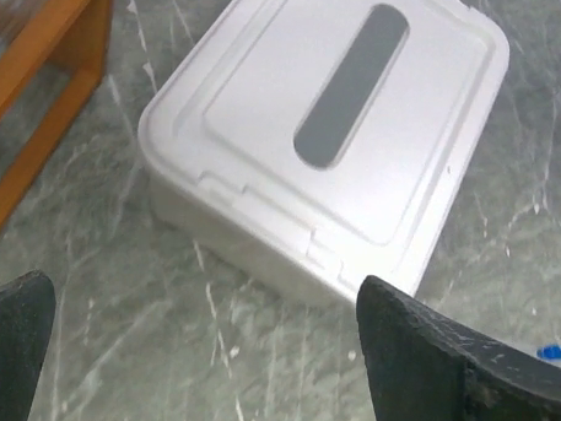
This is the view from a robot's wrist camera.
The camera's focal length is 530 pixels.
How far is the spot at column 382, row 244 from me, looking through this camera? 0.361 meters.
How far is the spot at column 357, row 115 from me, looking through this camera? 0.388 meters.
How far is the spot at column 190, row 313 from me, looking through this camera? 0.454 meters.
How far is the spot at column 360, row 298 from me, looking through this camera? 0.147 meters.
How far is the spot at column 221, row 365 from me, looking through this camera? 0.449 meters.
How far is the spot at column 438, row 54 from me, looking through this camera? 0.436 meters.
